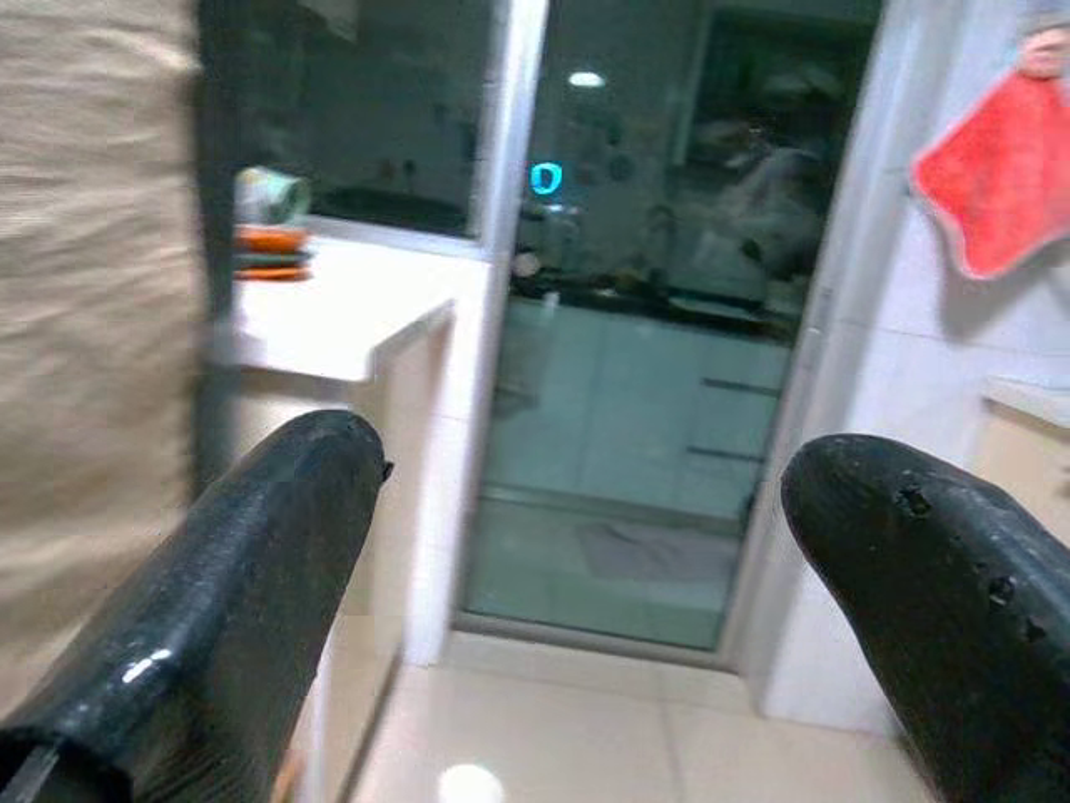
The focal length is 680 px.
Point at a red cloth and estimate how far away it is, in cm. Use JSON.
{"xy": [1003, 166], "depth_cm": 93.9}
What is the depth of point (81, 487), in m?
0.359
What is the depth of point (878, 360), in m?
1.089
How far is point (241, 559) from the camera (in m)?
0.063
